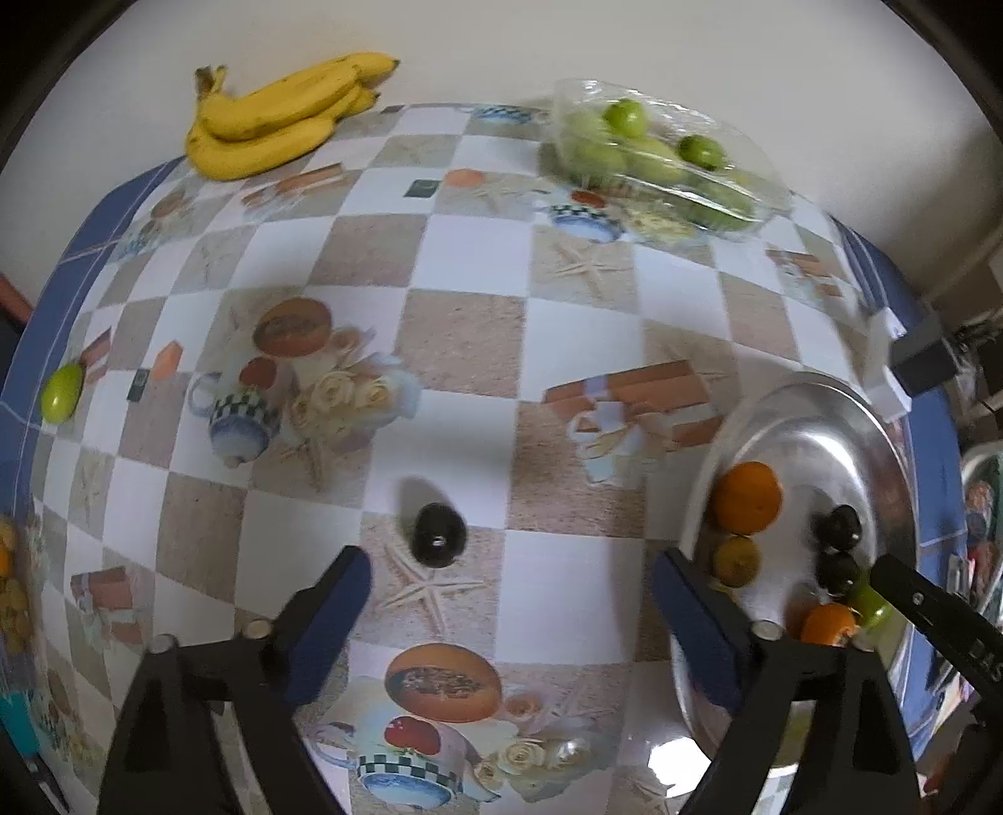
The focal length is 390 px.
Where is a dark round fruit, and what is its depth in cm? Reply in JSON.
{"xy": [437, 544], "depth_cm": 14.6}
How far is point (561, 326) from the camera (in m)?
0.200
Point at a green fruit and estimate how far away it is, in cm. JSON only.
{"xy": [701, 151], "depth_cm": 23.1}
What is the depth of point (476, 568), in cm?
16.5
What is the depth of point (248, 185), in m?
0.227
